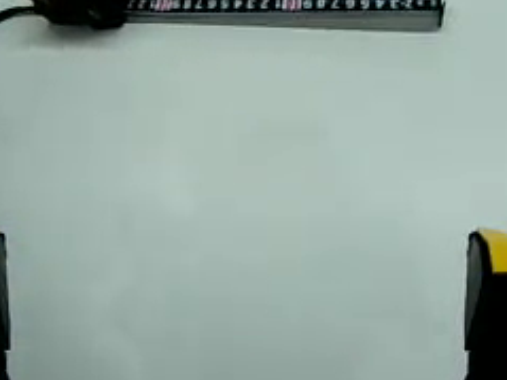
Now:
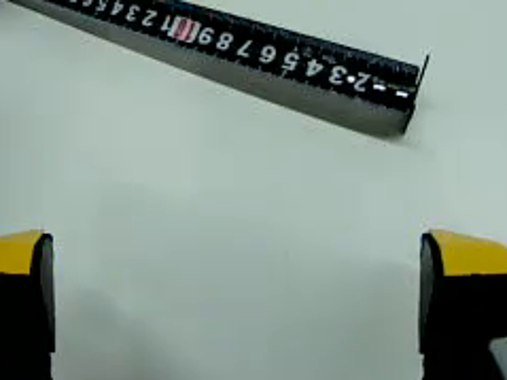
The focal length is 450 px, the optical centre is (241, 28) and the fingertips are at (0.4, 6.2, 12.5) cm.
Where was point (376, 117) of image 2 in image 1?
[420, 21]
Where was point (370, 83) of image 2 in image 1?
[414, 2]
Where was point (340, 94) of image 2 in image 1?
[397, 13]
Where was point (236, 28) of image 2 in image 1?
out of view
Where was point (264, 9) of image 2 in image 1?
out of view
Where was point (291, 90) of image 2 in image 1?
[364, 22]
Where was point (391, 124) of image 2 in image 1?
[431, 22]
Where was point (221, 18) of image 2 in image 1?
out of view
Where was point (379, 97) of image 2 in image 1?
[421, 7]
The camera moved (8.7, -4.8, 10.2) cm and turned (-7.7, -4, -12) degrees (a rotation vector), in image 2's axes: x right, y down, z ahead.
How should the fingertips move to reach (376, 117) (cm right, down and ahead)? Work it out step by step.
Same point in image 1: (420, 21)
Lens distortion: small
With the camera's turn undone = (420, 21) rotated by (7.7, 4, 12) degrees = (462, 2)
Shift in y = 2 − 117 = -115 px
Pixels from centre = 2 − 28 = -26 px
Depth = (focal length × move down − pixels from centre × move ahead) / shift = (450 × (-4.8) − (-26) × 10.2) / (-115) = (-2160 − (-265.2)) / (-115) = -1894.8 / (-115) = 16.5 cm
Right of the camera ≈ 5.2 cm
Down from the camera ≈ 3.4 cm
Offset = (right, down, depth) − fingertips = (5.2, 3.4, 16.5) − (0.4, 6.2, 12.5) = (4.8, -2.8, 4.0) cm
Would the fingertips close on that exact spot? no
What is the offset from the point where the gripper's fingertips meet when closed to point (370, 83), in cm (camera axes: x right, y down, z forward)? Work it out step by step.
Same point in image 1: (414, 2)
Lens distortion: small
With the camera's turn undone = (414, 2) rotated by (7.7, 4, 12) degrees = (461, -19)
Shift in y = -19 − 83 = -102 px
Pixels from centre = -19 − 28 = -47 px
Depth = (focal length × move down − pixels from centre × move ahead) / shift = (450 × (-4.8) − (-47) × 10.2) / (-102) = (-2160 − (-479.4)) / (-102) = -1680.6 / (-102) = 16.5 cm
Right of the camera ≈ 4.9 cm
Down from the camera ≈ 2.1 cm
Offset = (right, down, depth) − fingertips = (4.9, 2.1, 16.5) − (0.4, 6.2, 12.5) = (4.5, -4.1, 4.0) cm
Would the fingertips close on that exact spot? no
